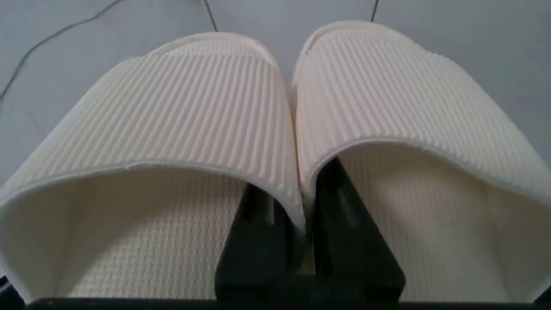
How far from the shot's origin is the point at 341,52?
132mm

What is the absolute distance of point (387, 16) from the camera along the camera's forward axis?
0.232 meters

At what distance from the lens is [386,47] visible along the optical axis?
13.3cm

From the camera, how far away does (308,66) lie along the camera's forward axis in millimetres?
136

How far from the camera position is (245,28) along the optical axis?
413 millimetres
